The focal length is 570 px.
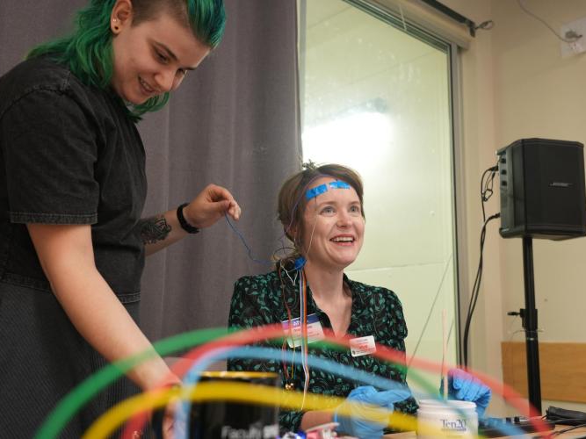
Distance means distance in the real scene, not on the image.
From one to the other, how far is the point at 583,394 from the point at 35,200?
276 cm

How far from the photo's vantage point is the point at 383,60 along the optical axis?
3044mm

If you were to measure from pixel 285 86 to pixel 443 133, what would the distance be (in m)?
1.44

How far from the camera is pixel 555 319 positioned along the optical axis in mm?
2975

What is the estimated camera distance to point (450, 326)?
3183mm

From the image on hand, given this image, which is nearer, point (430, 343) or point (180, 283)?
point (180, 283)

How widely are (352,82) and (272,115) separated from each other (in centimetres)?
79

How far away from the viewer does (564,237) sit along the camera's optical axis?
2.49 metres

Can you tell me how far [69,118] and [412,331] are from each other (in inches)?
92.9

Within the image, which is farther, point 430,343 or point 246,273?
point 430,343

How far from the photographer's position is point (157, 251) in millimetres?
1652

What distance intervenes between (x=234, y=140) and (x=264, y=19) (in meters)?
0.54

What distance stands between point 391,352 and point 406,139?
1.63 m

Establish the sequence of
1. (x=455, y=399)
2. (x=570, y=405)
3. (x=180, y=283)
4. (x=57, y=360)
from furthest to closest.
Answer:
(x=570, y=405) → (x=180, y=283) → (x=455, y=399) → (x=57, y=360)

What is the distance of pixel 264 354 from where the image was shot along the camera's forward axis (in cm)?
155

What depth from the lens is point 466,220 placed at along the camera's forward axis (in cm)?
329

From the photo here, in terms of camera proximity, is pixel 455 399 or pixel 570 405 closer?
pixel 455 399

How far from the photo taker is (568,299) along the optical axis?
2946 mm

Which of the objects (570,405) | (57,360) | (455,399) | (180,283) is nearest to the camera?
(57,360)

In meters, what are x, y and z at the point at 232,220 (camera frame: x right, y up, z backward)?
(-0.22, 0.00, -2.05)

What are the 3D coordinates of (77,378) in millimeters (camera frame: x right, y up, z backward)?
(-387, -287, -1019)

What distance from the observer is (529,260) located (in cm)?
248

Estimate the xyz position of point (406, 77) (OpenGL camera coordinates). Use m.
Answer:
(0.63, 0.78, -3.15)
